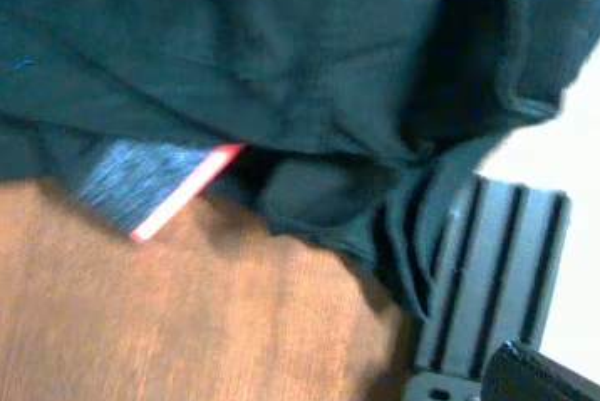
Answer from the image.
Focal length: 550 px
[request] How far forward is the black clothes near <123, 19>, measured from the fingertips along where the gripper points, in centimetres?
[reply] 19.4
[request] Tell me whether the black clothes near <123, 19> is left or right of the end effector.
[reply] left
